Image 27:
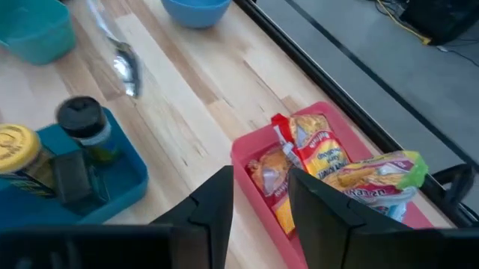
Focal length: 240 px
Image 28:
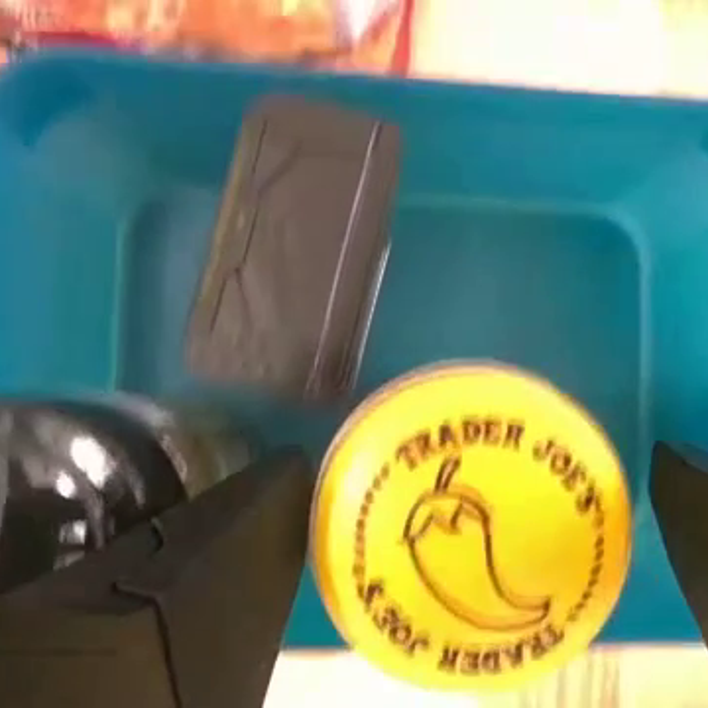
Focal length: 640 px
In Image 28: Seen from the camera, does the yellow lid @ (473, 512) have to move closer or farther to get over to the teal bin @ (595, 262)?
Farther
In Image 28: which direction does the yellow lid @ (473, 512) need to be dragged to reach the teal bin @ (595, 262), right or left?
Right
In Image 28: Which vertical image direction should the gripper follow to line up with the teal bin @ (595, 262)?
Up
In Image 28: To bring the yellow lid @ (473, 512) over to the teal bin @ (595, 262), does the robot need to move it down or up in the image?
Up
